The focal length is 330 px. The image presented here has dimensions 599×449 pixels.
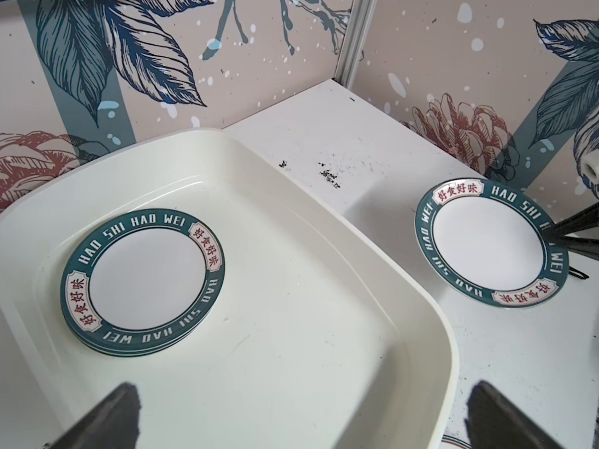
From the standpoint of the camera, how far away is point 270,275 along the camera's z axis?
0.471 metres

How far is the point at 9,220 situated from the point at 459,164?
76.1 centimetres

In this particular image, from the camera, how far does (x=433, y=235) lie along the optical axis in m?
0.432

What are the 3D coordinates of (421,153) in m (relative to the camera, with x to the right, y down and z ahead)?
(0.267, -0.146, 0.721)

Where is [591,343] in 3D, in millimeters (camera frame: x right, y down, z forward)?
(436, 166, 507)

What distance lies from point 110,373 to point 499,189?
52.2 cm

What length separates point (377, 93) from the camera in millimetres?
862

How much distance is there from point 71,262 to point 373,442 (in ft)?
1.277

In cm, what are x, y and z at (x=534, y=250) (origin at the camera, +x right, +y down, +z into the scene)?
(29.5, 2.9, 42.0)

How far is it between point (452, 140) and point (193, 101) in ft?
1.930

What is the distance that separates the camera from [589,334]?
51.7cm

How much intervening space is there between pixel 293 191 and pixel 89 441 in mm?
402

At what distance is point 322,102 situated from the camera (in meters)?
0.776

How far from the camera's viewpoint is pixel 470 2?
2.040 ft

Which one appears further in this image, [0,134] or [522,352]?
[522,352]

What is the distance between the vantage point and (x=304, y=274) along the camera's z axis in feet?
1.580

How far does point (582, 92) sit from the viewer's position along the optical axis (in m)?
0.581

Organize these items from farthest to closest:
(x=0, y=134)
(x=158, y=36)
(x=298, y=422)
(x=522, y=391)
(x=158, y=36) → (x=522, y=391) → (x=0, y=134) → (x=298, y=422)

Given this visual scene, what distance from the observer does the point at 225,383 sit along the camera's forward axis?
0.377 metres

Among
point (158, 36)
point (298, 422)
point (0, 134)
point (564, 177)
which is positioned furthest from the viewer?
point (564, 177)

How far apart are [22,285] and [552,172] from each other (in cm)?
88.8

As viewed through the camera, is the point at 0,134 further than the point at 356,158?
No

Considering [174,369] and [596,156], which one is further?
[596,156]
